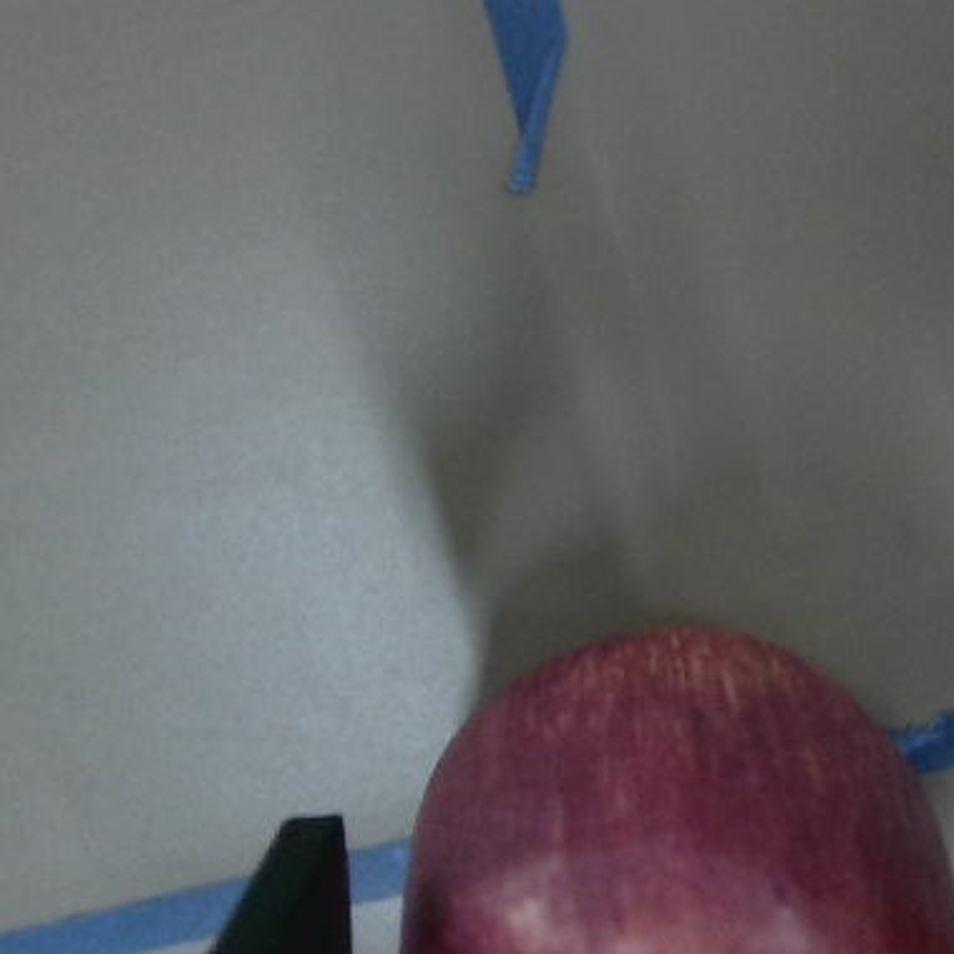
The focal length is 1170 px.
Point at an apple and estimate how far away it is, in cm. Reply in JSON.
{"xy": [685, 844], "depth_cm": 12.7}
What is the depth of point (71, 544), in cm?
17.8
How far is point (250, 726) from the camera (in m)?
0.18
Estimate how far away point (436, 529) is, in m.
0.17
